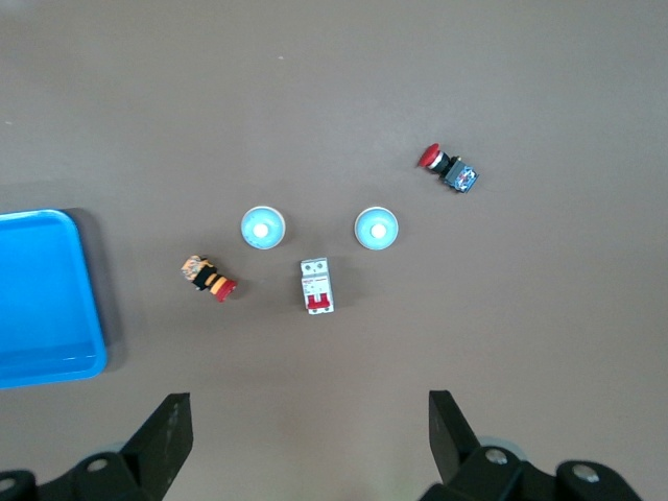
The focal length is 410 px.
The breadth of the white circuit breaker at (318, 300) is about 1.5 inches.
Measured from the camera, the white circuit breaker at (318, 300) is 22.0 inches away.
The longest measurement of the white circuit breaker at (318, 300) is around 3.0 inches.
